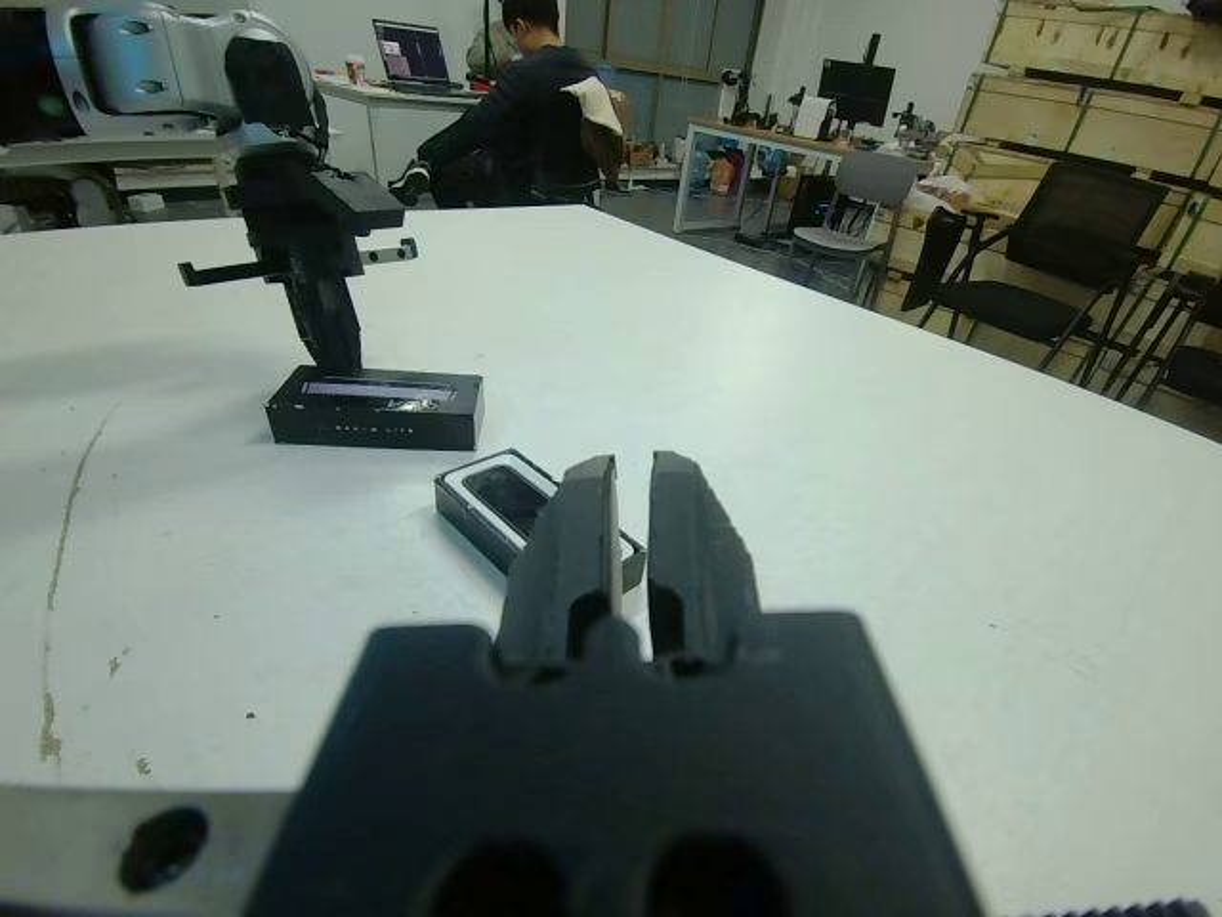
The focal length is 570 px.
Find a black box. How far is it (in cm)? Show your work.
Location: (375, 409)
Edge pixels: (268, 404), (481, 414)
Size in pixels = √((481 - 268)² + (414 - 404)²) = 213 px
True size ≈ 11.7 cm
Distance = focal length × true size / size in pixels = 570 × 11.7 / 213 = 31.3 cm
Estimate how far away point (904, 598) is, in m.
0.287
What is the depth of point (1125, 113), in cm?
250.0
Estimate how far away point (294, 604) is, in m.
0.237
